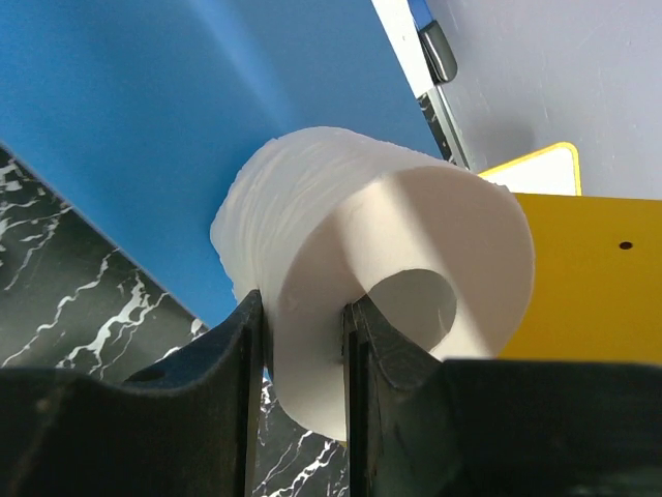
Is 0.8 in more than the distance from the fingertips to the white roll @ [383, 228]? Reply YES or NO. NO.
